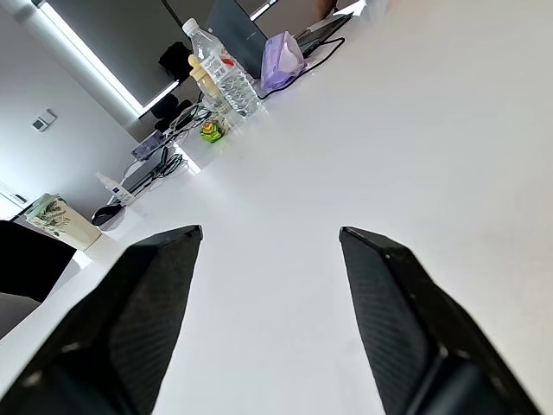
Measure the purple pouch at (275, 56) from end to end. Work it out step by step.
Actual span: about 10.1 cm
Endpoints: (268, 40), (287, 82)
Span in pixels = sqrt((287 - 268)^2 + (82 - 40)^2) = 46 px
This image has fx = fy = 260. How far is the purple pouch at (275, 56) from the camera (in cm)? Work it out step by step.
Depth = focal length * actual span / span in pixels = 260 * 10.1 / 46 = 57.1 cm
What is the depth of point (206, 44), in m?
0.550
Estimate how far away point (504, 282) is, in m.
0.118
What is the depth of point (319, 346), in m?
0.146
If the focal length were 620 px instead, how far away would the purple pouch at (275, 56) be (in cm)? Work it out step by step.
Depth = focal length * actual span / span in pixels = 620 * 10.1 / 46 = 136.1 cm
